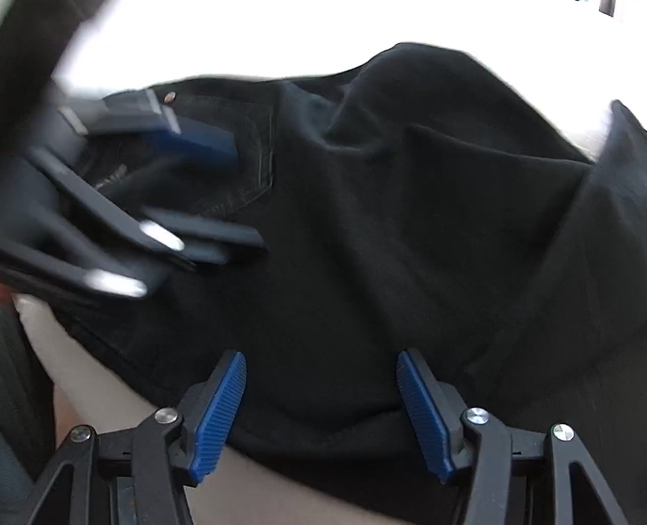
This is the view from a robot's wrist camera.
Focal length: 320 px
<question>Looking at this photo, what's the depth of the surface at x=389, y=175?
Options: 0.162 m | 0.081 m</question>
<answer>0.162 m</answer>
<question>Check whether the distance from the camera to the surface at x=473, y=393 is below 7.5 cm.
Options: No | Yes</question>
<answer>No</answer>
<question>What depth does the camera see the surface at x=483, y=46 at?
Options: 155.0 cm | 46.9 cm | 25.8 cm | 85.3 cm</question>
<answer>25.8 cm</answer>
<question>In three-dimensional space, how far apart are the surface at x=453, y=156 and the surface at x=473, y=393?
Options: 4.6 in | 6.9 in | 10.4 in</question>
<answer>4.6 in</answer>
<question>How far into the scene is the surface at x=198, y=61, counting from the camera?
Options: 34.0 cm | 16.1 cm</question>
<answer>34.0 cm</answer>
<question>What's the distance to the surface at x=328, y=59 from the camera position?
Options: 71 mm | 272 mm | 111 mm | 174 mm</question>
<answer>272 mm</answer>
